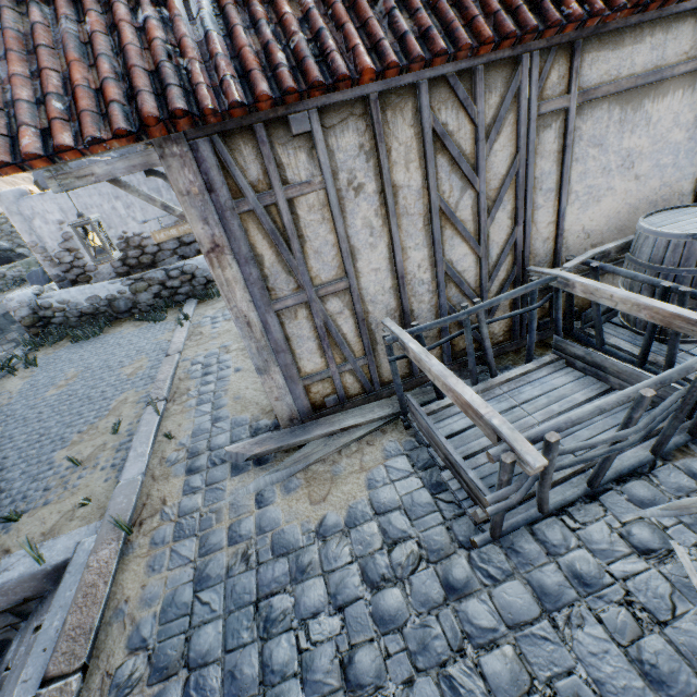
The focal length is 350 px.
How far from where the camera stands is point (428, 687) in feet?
6.38

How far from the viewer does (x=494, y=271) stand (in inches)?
143

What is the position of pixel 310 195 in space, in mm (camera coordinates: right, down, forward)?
(-307, -1251, 2850)

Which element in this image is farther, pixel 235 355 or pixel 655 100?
pixel 235 355

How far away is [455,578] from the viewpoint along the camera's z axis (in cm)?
236

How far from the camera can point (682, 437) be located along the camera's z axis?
2.69m

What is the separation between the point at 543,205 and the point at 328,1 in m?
2.54

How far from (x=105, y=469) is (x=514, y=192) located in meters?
5.37

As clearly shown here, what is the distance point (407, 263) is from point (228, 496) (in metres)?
2.84

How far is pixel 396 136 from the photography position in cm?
282

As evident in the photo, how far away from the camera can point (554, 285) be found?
339 centimetres

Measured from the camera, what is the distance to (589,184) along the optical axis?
3482mm

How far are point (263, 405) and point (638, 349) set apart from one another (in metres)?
4.24

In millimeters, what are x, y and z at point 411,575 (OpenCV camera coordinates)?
(437, 1586, 2434)

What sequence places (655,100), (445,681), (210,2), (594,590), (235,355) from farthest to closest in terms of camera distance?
(235,355)
(655,100)
(210,2)
(594,590)
(445,681)

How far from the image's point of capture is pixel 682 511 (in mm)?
2367

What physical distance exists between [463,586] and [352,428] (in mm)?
1709

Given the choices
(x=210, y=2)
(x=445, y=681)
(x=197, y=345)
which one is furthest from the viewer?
(x=197, y=345)

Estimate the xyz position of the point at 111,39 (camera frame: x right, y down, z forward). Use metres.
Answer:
(-1.66, -2.17, 2.45)

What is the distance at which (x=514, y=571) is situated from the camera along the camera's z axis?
2316 mm

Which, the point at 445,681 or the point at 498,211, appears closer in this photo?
the point at 445,681

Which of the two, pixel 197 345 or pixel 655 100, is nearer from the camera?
pixel 655 100

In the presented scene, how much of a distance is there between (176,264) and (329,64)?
711 centimetres
